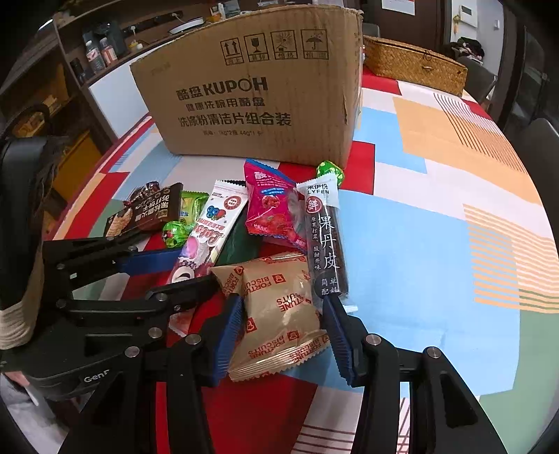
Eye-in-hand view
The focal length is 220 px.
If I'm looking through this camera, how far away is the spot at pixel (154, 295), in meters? approx. 0.103 m
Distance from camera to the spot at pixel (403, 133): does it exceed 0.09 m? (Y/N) Y
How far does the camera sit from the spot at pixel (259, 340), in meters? approx. 0.103 m
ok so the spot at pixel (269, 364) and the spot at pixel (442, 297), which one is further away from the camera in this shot the spot at pixel (442, 297)
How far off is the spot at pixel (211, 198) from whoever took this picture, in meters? approx. 0.168 m
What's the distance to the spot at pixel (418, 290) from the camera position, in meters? approx. 0.129 m
